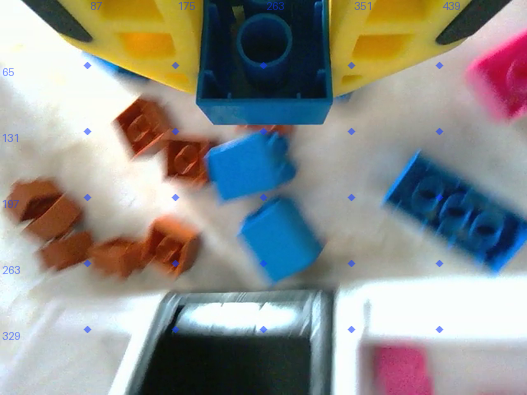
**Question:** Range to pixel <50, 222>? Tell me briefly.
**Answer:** Somewhere near 0.250 meters.

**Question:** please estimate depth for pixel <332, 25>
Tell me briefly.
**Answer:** I'd say 0.066 meters.

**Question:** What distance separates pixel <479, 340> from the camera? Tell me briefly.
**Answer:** 0.143 meters.

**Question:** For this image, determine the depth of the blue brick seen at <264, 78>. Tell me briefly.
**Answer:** The blue brick seen at <264, 78> sits about 0.077 meters away.

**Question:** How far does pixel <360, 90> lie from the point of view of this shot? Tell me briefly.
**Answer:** Roughly 0.186 meters.

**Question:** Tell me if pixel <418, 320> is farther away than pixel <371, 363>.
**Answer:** No.

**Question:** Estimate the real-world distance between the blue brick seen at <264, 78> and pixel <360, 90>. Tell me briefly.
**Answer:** Straight line: 0.126 meters.

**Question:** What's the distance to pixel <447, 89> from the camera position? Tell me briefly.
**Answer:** Looks like 0.171 meters.

